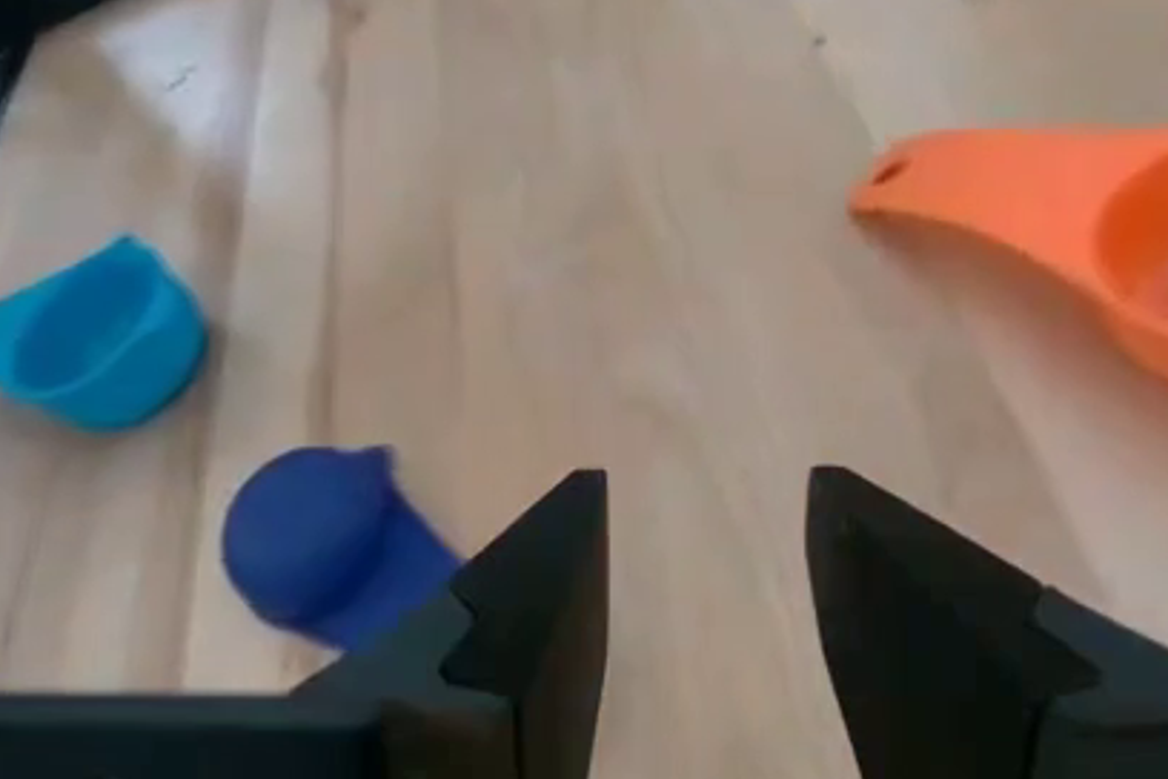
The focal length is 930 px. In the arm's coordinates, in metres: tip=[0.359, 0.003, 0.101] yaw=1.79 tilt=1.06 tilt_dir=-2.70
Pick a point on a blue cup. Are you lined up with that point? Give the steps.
Blue cup: at (78, 368)
Where the gripper would land if it went straight down: (863, 738)
Gap right in the image ≈ -0.255 m
Gap up in the image ≈ 0.147 m
Image right, in the arm's axes = (cos(yaw), sin(yaw)) = (cos(1.79), sin(1.79)) = (-0.217, 0.976)
Image up, in the arm's axes = (-sin(yaw), cos(yaw)) = (-0.976, -0.217)
Move = gap right * image right + gap up * image up = -0.255 * (-0.217, 0.976) + 0.147 * (-0.976, -0.217) = (-0.088, -0.281) m
Target = tip + move = (0.359, 0.003) + (-0.088, -0.281) = (0.271, -0.278) m
Distance to move = sqrt((-0.088)^2 + (-0.281)^2) = 0.294 m
Lined up (within 0.02 m)? 0.294 >= 0.02, so no
